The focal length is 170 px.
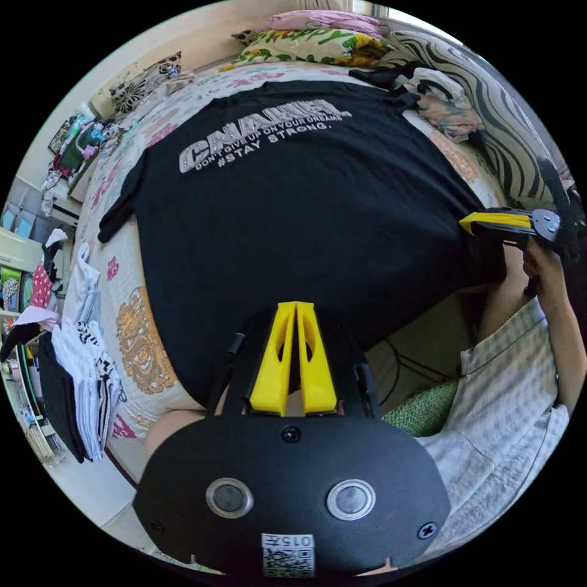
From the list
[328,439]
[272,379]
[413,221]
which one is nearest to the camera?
[328,439]

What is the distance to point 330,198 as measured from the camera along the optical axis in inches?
8.03

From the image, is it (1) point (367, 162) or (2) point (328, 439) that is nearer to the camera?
(2) point (328, 439)

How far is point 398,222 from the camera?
0.637 feet

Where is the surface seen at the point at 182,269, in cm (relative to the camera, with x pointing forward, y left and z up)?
(21.4, 16.7, 4.3)

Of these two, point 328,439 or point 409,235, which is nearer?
point 328,439

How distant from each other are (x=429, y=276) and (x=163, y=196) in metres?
0.47

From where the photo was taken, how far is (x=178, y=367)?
0.21m

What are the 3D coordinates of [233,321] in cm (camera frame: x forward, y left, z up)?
(20.7, 8.0, -2.8)

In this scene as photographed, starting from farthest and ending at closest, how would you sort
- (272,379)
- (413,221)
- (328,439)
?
(413,221), (272,379), (328,439)

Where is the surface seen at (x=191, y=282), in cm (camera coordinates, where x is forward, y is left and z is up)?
(21.2, 14.9, 2.3)

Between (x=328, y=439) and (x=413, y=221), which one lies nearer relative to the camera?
(x=328, y=439)

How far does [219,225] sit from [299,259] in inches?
4.94

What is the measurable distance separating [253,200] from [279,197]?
3.7 centimetres

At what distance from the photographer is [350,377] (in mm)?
69

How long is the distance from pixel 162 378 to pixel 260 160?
1.259ft

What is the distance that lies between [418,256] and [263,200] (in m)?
0.23

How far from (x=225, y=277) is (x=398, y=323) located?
244 mm

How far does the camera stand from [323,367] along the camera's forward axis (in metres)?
0.07

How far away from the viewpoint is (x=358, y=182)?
20.2 cm

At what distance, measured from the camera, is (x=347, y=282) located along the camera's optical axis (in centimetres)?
19.9

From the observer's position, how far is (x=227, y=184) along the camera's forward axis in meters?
0.22

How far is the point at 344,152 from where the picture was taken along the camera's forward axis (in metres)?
0.21
